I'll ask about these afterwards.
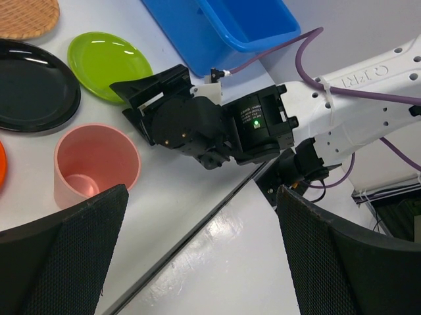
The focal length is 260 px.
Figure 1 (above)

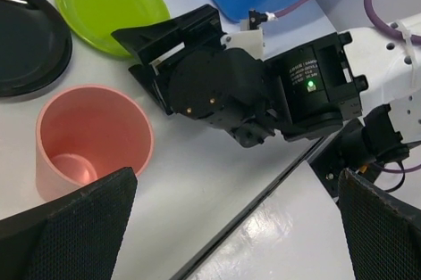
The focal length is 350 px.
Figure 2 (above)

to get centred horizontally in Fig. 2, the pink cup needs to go right.
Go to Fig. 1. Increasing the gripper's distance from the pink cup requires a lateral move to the right.
